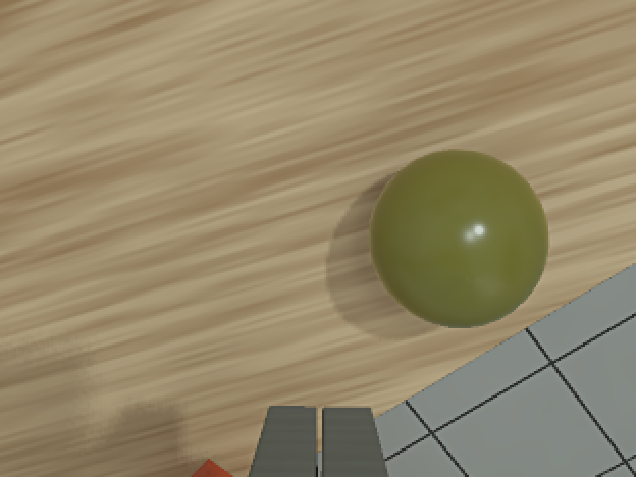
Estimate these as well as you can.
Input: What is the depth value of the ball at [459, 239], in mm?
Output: 176mm
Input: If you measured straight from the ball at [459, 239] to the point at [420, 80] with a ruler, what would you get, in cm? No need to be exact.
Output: 5cm
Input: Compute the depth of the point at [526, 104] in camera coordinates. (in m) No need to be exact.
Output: 0.20m
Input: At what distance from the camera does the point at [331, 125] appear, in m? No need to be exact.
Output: 0.21m
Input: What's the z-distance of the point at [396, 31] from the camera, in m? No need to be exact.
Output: 0.20m
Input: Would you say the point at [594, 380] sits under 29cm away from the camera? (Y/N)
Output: Y
